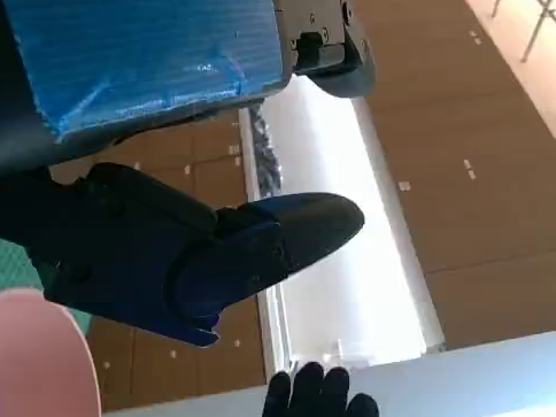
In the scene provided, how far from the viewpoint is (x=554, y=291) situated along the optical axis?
179.3 centimetres

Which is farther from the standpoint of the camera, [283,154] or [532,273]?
[283,154]

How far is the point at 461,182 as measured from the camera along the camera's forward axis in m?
2.137

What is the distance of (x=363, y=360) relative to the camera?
2049 mm

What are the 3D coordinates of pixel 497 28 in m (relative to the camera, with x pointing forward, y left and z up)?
(3.438, -1.747, 1.431)

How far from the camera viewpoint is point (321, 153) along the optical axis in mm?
2692

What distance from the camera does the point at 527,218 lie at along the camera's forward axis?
1.984 meters

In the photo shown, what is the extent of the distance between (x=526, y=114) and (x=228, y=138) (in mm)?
1592

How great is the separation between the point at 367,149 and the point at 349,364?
3.587 feet

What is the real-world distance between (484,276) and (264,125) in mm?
1552

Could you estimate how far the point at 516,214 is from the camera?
2007mm

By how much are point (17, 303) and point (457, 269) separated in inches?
73.06

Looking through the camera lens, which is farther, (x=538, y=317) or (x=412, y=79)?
(x=412, y=79)

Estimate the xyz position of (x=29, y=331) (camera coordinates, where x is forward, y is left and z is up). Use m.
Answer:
(0.337, 0.181, -0.090)

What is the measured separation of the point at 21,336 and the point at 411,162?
2.113 metres

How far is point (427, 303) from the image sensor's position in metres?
1.885

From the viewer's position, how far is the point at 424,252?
196.9cm

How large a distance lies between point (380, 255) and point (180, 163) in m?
1.125

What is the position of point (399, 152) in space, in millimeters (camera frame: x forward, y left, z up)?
(2280, -623, 289)

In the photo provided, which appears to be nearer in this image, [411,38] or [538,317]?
[538,317]

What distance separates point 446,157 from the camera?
2.225 meters
